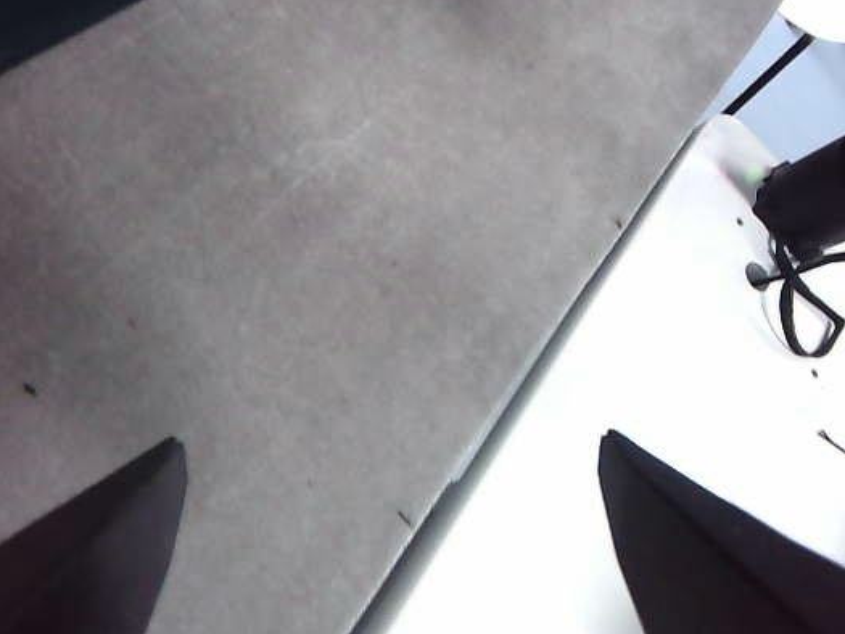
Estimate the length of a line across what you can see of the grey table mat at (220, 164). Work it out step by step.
Physical span: about 26.0 cm
Edges: (53, 50), (521, 370)
Span in the image = sqrt((521 - 53)^2 + (370 - 50)^2) = 567 px
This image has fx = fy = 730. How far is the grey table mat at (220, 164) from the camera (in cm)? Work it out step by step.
Distance = focal length * physical span / span in the image = 730 * 26.0 / 567 = 33.5 cm
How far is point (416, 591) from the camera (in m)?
0.31
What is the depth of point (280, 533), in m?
0.29
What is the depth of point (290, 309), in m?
0.32
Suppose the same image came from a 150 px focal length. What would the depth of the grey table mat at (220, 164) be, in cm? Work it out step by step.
Distance = focal length * physical span / span in the image = 150 * 26.0 / 567 = 6.9 cm
